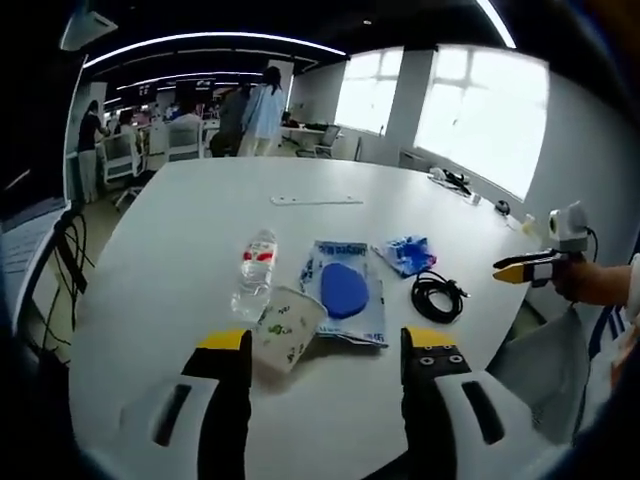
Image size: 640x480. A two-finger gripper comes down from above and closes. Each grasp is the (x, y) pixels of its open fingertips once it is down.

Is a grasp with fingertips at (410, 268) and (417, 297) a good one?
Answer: No

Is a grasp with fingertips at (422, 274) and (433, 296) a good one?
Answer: Yes

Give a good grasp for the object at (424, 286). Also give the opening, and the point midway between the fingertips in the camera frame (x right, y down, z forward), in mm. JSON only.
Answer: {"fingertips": [[423, 272], [434, 300]], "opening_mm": 79, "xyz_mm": [197, 92, 366]}

